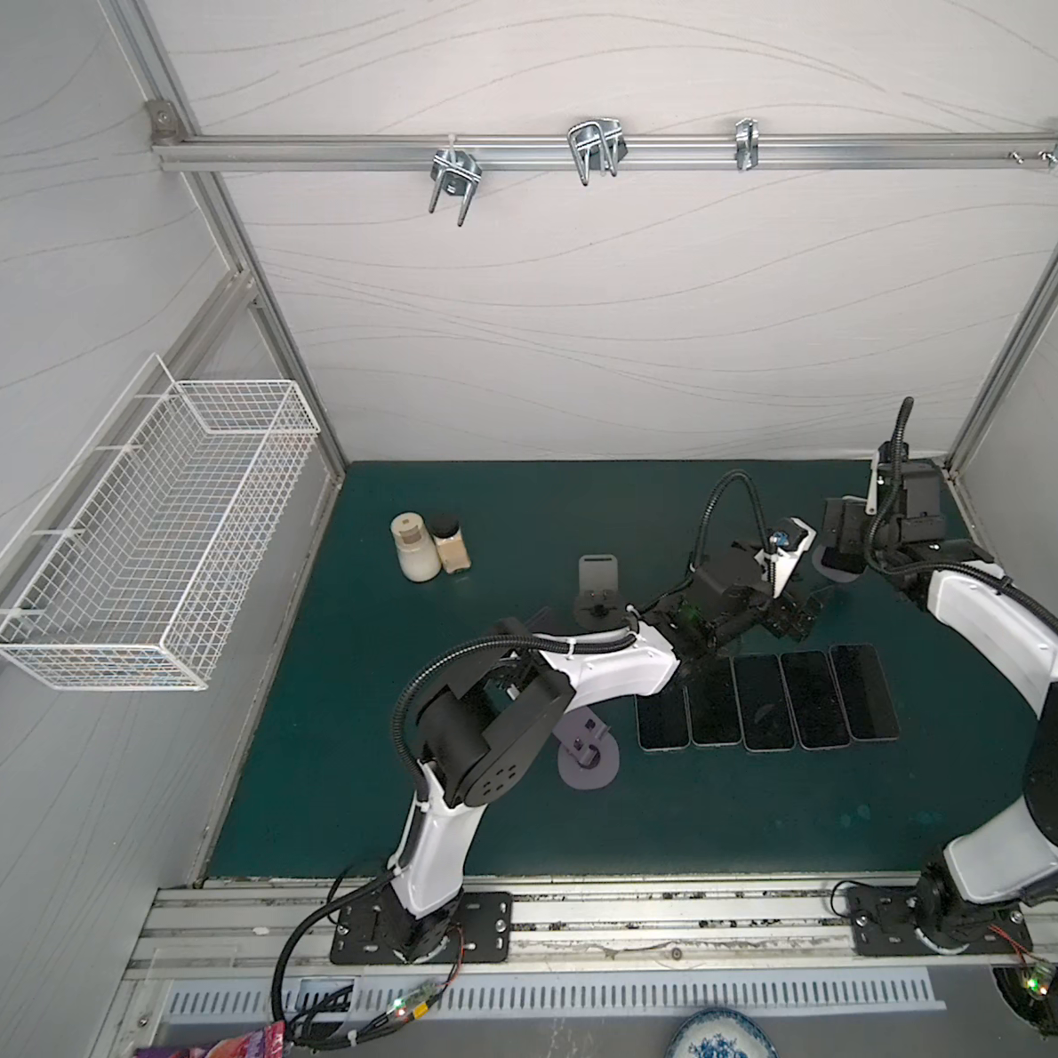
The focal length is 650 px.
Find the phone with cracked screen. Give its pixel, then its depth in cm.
(810, 679), 95.3 cm
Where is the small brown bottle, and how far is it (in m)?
(448, 536), 1.016 m
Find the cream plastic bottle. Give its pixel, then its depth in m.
(420, 560), 1.053 m
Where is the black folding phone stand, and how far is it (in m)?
(707, 578), 0.685 m
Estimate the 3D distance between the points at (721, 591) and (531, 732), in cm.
26.1
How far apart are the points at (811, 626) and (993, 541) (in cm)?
60.9
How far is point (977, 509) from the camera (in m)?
1.24
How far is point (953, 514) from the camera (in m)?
1.19
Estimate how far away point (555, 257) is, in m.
0.95
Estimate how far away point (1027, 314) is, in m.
1.03
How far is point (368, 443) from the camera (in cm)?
123.6
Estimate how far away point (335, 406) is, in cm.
116.9
